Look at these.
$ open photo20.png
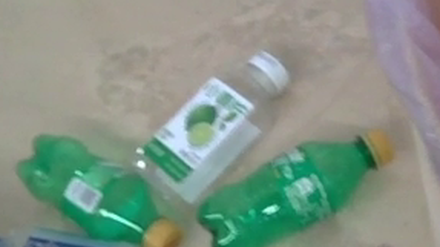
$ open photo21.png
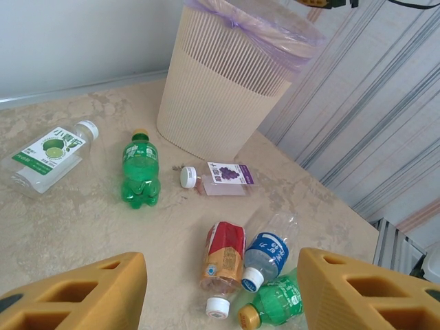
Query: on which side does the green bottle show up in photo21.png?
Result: left
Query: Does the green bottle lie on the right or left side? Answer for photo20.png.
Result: right
